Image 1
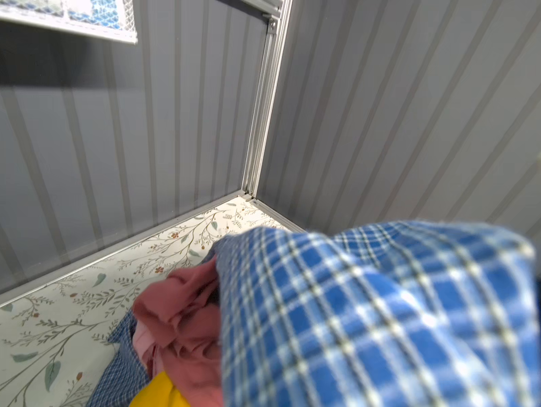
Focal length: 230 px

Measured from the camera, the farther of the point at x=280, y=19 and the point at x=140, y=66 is the point at x=280, y=19.
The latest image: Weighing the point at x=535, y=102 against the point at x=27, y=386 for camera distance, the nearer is the point at x=27, y=386.
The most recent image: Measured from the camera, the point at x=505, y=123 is 37.0 centimetres away.
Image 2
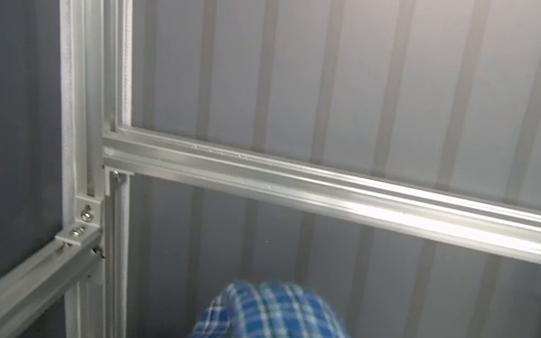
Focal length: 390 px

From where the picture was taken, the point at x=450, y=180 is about 33.5 centimetres away.
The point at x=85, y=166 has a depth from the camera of 37.9 centimetres.
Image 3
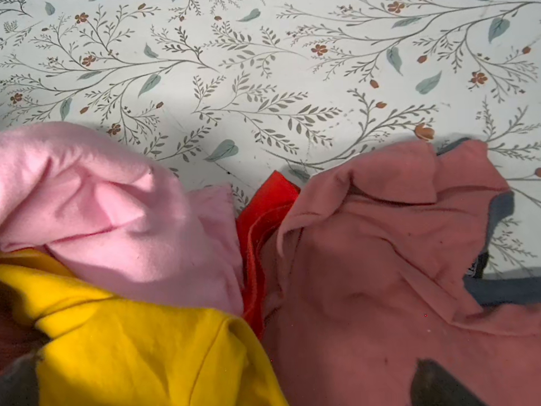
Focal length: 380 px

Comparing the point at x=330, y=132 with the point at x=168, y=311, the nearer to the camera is the point at x=168, y=311.
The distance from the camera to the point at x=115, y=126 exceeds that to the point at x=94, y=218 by 15.6 centimetres.
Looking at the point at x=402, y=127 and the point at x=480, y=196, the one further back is the point at x=402, y=127.
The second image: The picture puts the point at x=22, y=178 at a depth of 33.3 centimetres.
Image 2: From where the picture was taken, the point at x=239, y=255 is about 41.4 centimetres away.
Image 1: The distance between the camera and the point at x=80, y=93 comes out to 33.3 centimetres.
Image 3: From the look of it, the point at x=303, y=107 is 35.0 centimetres from the camera.
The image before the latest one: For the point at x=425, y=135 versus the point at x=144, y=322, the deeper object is the point at x=144, y=322.
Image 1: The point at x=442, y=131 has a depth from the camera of 42.4 centimetres.
